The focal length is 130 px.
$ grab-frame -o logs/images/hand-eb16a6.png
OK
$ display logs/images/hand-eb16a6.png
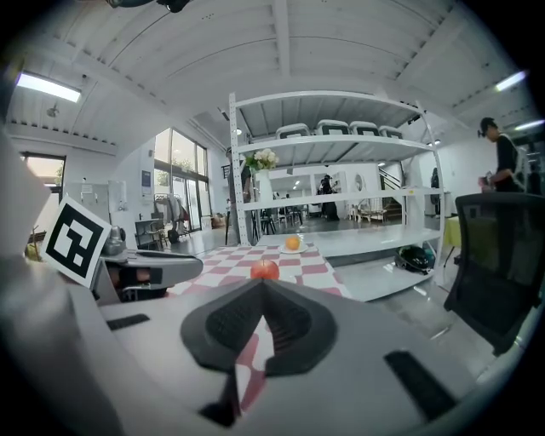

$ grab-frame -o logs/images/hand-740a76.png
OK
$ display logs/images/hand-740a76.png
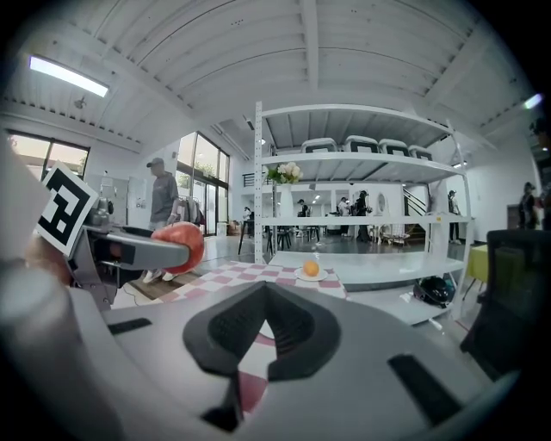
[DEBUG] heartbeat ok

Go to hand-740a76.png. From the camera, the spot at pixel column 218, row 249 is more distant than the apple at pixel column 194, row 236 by 2.89 m.
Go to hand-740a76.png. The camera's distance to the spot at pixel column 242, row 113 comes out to 1.53 m.
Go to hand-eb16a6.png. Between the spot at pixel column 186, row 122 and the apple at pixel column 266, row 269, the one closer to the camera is the apple at pixel column 266, row 269.
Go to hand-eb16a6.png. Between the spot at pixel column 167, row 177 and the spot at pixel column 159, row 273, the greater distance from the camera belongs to the spot at pixel column 167, row 177.
